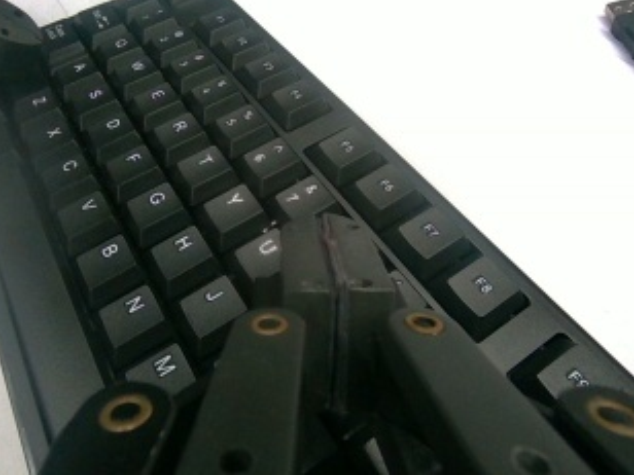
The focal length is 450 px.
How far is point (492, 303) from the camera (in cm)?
11.0
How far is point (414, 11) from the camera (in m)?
0.213
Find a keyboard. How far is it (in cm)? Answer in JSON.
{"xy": [143, 161], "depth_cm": 14.2}
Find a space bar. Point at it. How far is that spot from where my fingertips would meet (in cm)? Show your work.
Where the fingertips would meet: pixel (314, 253), depth ≈ 11.2 cm
Space bar: pixel (62, 371), depth ≈ 11.0 cm
Forward = object depth − fingertip depth = 11.0 − 11.2 = -0.2 cm
Right of the fingertips ≈ -6.2 cm
Down from the fingertips ≈ 2.9 cm
Straight-line distance = √(forward² + right² + down²) = √((-0.2)² + (-6.2)² + 2.9²) = 6.8 cm
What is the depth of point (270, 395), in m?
0.056
